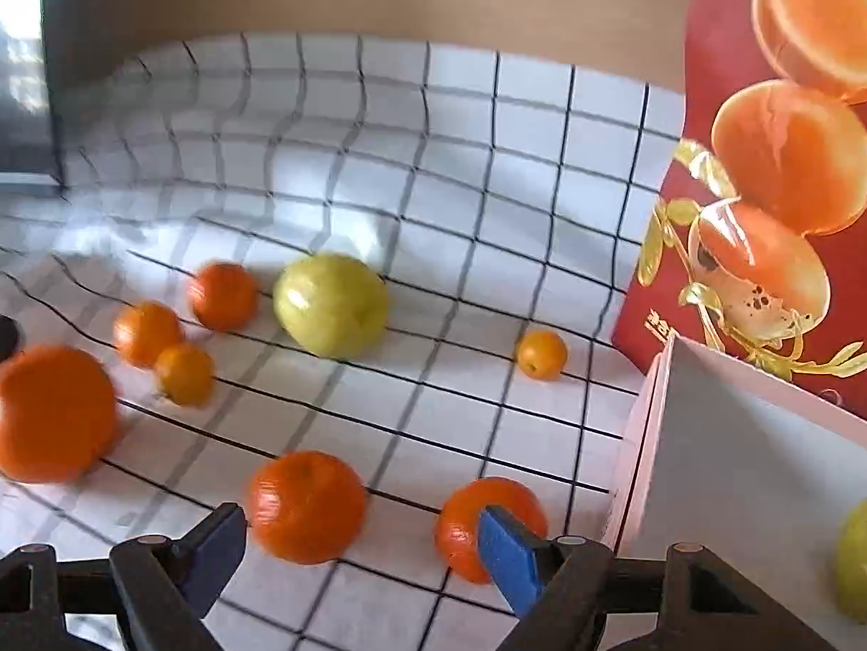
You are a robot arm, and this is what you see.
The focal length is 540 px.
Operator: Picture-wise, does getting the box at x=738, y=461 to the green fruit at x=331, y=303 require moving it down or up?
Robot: up
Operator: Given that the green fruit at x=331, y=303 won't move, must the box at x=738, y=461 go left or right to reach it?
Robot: left
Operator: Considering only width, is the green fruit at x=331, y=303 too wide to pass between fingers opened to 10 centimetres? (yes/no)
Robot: no
